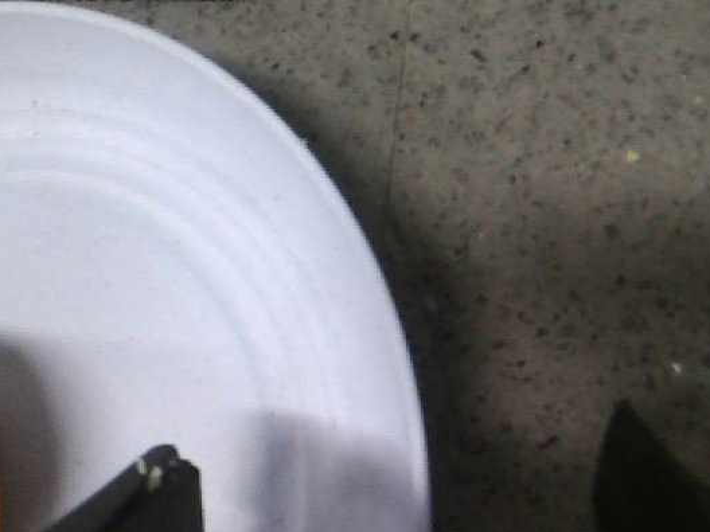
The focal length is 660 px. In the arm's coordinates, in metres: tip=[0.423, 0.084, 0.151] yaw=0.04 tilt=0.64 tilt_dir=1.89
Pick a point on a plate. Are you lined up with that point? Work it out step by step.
Plate: at (167, 278)
Spot straight below the gripper: (398, 488)
Offset right in the image ≈ -0.061 m
Offset up in the image ≈ 0.050 m
Image right, in the arm's axes = (cos(yaw), sin(yaw)) = (cos(0.04), sin(0.04)) = (0.999, 0.040)
Image up, in the arm's axes = (-sin(yaw), cos(yaw)) = (-0.040, 0.999)
Move = offset right * image right + offset up * image up = -0.061 * (0.999, 0.040) + 0.050 * (-0.040, 0.999) = (-0.063, 0.048) m
Goal = tip + move = (0.423, 0.084) + (-0.063, 0.048) = (0.360, 0.132) m
Distance to move = sqrt((-0.063)^2 + 0.048^2) = 0.079 m
Lined up (within 0.02 m)? 0.079 >= 0.02, so no
